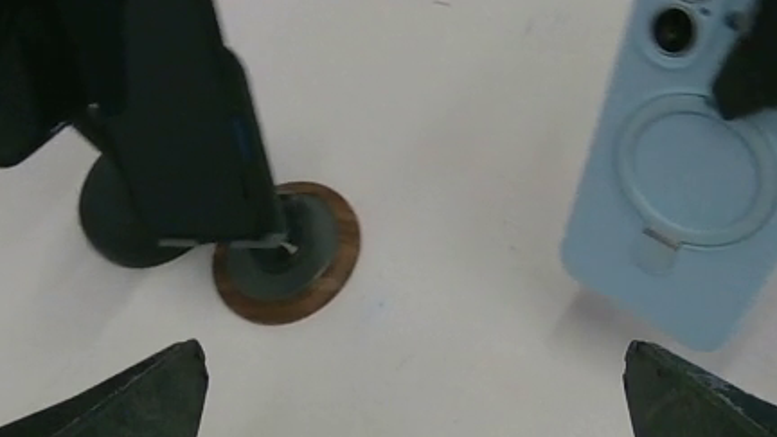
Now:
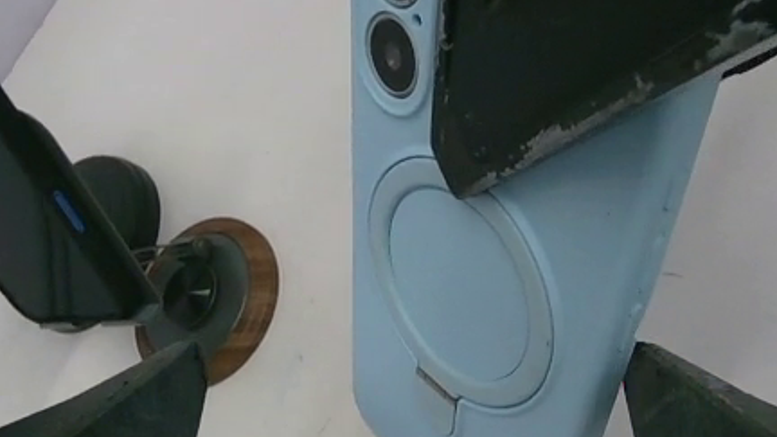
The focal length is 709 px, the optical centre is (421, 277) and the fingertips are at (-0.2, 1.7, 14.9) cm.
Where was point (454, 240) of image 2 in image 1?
[703, 147]
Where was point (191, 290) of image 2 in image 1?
[281, 239]
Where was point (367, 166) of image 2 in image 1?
[626, 97]
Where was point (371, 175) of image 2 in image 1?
[629, 103]
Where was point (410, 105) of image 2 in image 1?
[684, 62]
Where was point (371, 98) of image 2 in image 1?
[642, 55]
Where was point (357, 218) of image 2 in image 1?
[601, 132]
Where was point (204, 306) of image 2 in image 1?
[290, 254]
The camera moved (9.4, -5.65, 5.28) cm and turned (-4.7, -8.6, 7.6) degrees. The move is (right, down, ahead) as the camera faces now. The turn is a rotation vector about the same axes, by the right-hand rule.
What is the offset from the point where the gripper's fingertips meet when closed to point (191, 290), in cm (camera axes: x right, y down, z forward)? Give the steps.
Same point in image 1: (281, 239)
Lens distortion: small
Without the rotation = (281, 239) rotated by (4.7, 8.6, -7.6) degrees = (381, 193)
Parallax in x = 381 - 191 = 190 px
Pixels from centre = 381 - 421 = -40 px
Depth = (focal length * move right - pixels from centre * move ahead) / parallax = (709 * 9.4 - (-40) * 5.28) / 190 = (6664.6 - (-211.2)) / 190 = 6875.8 / 190 = 36.2 cm
Right of the camera = (x - centre x) * depth / focal length = (191 - 421) * 36.2 / 709 = -11.7 cm
Down from the camera = (y - centre y) * depth / focal length = (290 - 277) * 36.2 / 709 = 0.7 cm
From the fingertips = (right, down, depth) - fingertips = (-11.7, 0.7, 36.2) - (-0.2, 1.7, 14.9) = (-11.5, -1.0, 21.3) cm
If I closed now, would that point be between the fingertips? no
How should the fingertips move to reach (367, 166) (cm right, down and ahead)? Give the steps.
Same point in image 1: (626, 97)
Lens distortion: small
Without the rotation = (626, 97) rotated by (4.7, 8.6, -7.6) degrees = (722, -14)
Parallax in x = 722 - 367 = 355 px
Pixels from centre = 722 - 421 = 301 px
Depth = (focal length * move right - pixels from centre * move ahead) / parallax = (709 * 9.4 - 301 * 5.28) / 355 = (6664.6 - 1589.28) / 355 = 5075.32 / 355 = 14.3 cm
Right of the camera = (x - centre x) * depth / focal length = (367 - 421) * 14.3 / 709 = -1.1 cm
Down from the camera = (y - centre y) * depth / focal length = (166 - 277) * 14.3 / 709 = -2.2 cm
From the fingertips = (right, down, depth) - fingertips = (-1.1, -2.2, 14.3) - (-0.2, 1.7, 14.9) = (-0.9, -3.9, -0.6) cm
If I closed now, would that point be between the fingertips? no
